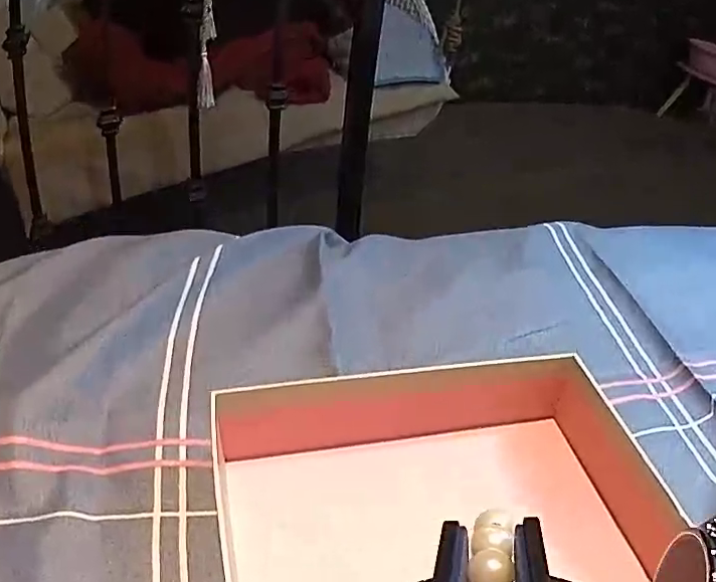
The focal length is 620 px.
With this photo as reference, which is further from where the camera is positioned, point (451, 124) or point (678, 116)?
point (678, 116)

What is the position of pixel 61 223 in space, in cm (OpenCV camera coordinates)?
(-60.8, -15.1, 115.4)

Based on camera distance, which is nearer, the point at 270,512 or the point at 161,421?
the point at 270,512

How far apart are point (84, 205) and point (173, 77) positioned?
0.310 meters

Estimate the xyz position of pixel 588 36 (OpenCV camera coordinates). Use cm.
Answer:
(95.5, -116.5, 245.3)

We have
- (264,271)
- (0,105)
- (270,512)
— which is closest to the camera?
(270,512)

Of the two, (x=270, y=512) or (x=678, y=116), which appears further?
(x=678, y=116)

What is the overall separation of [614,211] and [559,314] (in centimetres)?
150.2

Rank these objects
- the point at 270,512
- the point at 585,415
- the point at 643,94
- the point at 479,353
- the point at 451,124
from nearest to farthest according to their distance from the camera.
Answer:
the point at 270,512 → the point at 585,415 → the point at 479,353 → the point at 451,124 → the point at 643,94

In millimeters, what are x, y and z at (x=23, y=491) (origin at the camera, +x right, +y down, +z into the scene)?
(-180, 94, 278)

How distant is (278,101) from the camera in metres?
0.795

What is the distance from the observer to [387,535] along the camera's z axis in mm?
279

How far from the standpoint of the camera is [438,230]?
1564 millimetres

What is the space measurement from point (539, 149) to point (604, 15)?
0.919 m

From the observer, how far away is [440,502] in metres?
0.297

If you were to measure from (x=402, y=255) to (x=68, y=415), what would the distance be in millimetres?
273

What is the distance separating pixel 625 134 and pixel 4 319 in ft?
8.324

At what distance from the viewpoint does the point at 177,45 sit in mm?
1236

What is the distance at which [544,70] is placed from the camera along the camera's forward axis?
8.108 ft

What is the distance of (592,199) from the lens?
180.6 cm

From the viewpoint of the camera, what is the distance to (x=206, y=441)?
1.055 feet

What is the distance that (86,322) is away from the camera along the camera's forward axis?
0.381 metres

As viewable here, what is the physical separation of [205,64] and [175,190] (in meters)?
0.570
